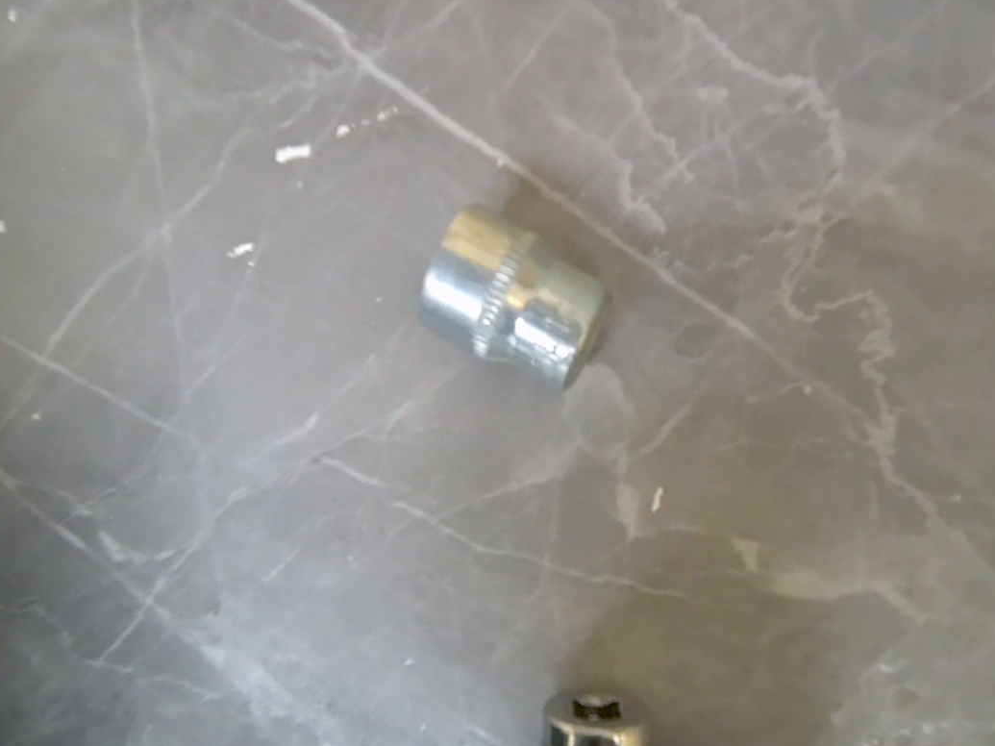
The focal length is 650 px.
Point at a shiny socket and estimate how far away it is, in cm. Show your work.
Location: (507, 300)
Edge pixels: (434, 258), (594, 340)
Apparent span = sqrt((594 - 434)^2 + (340 - 258)^2) = 180 px
Physical span ≈ 2.4 cm
Distance from the camera = focal length * physical span / apparent span = 650 * 2.4 / 180 = 8.7 cm
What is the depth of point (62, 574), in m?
0.117
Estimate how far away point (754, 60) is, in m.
0.097
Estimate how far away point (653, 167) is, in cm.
10.0
